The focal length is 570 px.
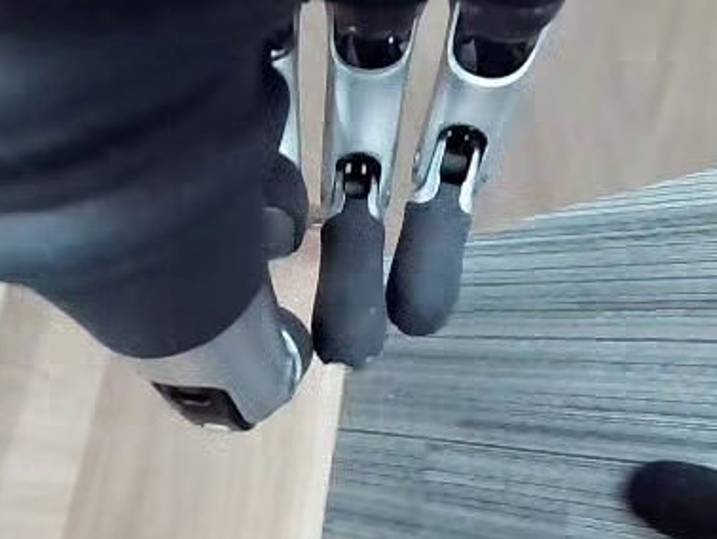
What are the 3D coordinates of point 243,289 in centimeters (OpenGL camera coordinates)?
(-1.8, -0.3, -8.6)

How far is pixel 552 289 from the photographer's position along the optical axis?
664mm

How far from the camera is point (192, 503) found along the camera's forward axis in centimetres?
66.7

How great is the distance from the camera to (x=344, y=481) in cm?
66.9

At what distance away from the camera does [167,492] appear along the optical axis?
26.93 inches

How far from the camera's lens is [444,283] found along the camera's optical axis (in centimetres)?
12.8

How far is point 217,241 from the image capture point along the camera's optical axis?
0.069 meters

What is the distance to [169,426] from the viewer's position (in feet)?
2.350

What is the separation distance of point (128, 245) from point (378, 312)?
2.90 inches

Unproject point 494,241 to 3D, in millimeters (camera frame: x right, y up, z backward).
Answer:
(157, 32, -712)

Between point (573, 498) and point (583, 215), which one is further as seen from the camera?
point (583, 215)

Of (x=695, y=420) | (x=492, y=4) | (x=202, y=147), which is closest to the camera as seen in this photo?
(x=202, y=147)

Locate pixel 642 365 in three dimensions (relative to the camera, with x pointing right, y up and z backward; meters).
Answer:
(0.274, -0.095, -0.602)

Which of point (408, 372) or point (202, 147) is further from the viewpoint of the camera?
point (408, 372)

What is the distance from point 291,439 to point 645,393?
36.8 cm

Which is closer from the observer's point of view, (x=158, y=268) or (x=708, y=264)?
(x=158, y=268)

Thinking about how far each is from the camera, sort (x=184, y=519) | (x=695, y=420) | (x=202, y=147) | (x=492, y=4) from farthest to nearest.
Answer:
(x=184, y=519), (x=695, y=420), (x=492, y=4), (x=202, y=147)

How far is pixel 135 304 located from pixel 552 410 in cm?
60.7

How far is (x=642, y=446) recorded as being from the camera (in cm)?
57.3

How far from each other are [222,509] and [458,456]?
280mm

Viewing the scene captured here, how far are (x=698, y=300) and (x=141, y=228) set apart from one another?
650mm

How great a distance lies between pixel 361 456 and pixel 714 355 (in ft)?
1.200

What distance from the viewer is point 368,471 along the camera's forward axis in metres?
0.662
